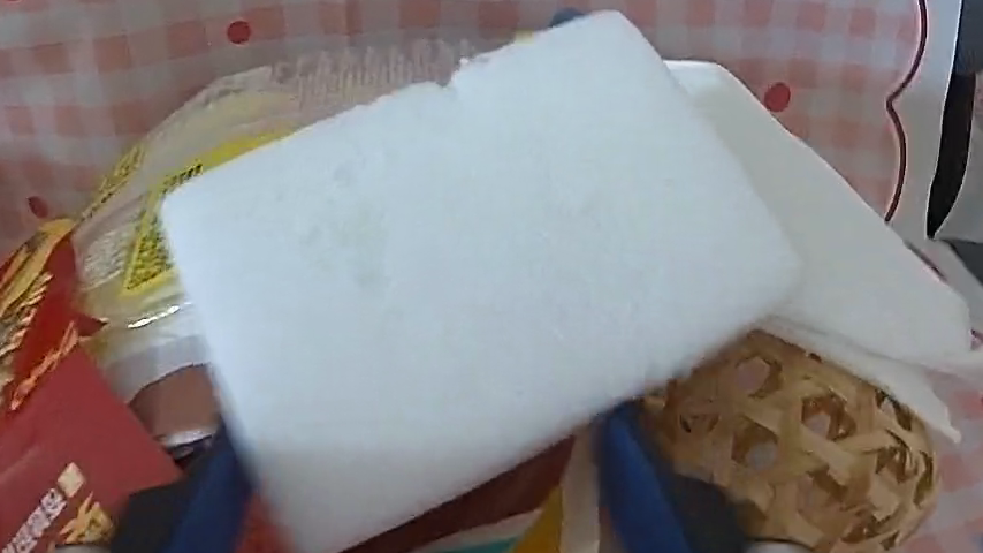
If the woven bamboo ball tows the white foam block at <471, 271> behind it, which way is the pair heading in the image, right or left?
right
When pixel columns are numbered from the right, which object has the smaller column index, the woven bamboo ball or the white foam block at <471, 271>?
the woven bamboo ball
